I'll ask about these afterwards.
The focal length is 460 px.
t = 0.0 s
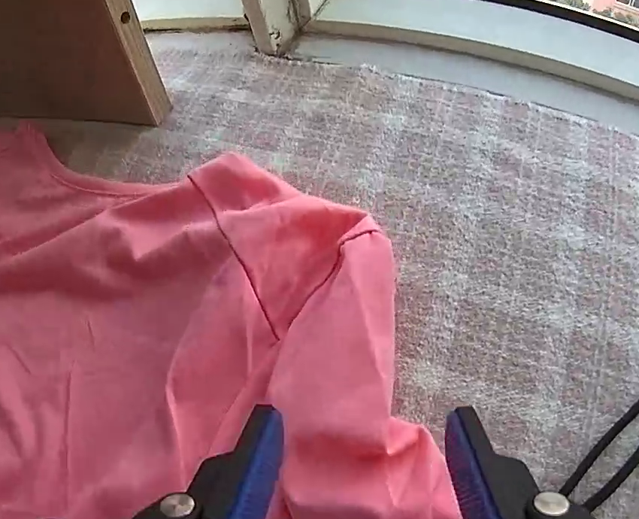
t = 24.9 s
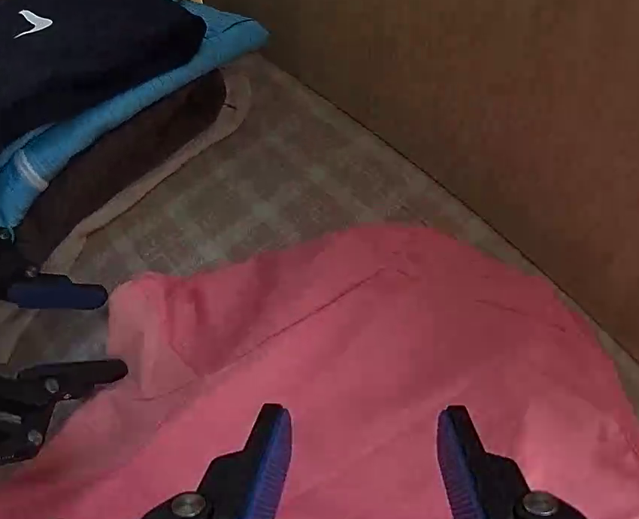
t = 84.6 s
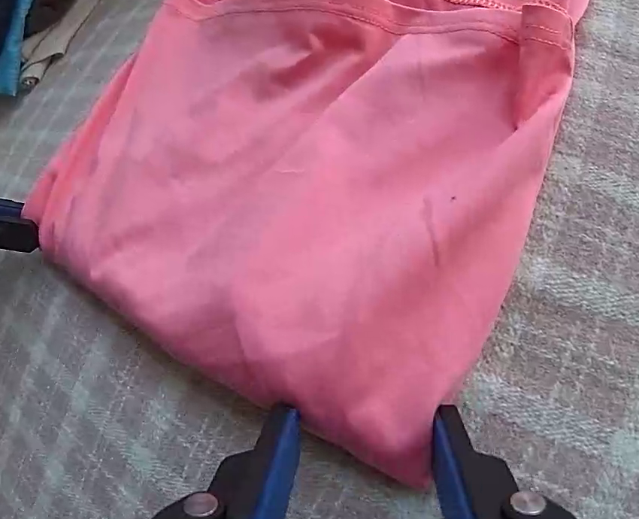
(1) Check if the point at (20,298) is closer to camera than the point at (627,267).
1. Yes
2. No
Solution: 2. No
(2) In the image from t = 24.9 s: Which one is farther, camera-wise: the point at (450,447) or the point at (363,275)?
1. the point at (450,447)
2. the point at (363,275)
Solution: 2. the point at (363,275)
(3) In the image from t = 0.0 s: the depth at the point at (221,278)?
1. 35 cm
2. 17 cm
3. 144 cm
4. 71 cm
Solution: 2. 17 cm
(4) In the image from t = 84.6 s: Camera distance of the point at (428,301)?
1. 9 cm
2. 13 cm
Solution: 2. 13 cm
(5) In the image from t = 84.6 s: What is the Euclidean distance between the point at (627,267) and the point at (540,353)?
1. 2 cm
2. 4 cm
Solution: 2. 4 cm
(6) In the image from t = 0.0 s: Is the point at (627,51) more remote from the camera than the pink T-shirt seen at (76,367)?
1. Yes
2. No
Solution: 1. Yes
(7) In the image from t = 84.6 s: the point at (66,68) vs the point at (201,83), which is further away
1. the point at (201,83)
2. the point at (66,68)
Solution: 2. the point at (66,68)
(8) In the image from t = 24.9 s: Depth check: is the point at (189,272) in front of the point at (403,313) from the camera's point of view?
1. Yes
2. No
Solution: 2. No
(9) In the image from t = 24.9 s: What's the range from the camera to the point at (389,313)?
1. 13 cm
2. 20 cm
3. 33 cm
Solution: 2. 20 cm
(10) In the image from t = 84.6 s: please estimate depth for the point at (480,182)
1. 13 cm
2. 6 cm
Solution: 1. 13 cm
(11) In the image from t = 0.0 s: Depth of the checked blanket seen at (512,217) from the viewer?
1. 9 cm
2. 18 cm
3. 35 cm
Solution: 2. 18 cm
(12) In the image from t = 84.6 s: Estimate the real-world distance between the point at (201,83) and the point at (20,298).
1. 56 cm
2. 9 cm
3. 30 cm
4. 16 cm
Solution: 4. 16 cm
